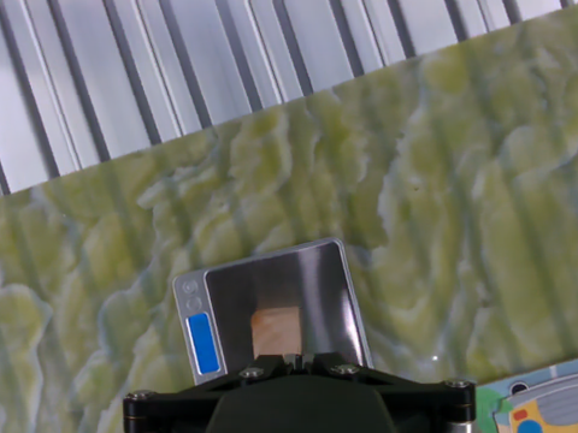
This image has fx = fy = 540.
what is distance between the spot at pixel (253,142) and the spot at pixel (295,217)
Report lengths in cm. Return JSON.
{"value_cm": 6.3}
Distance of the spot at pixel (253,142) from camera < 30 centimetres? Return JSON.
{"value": false}
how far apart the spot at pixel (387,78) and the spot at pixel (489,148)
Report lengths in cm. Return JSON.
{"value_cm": 9.0}
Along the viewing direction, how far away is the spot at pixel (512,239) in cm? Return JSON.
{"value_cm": 38.9}
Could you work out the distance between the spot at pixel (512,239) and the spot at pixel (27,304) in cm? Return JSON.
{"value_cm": 35.7}
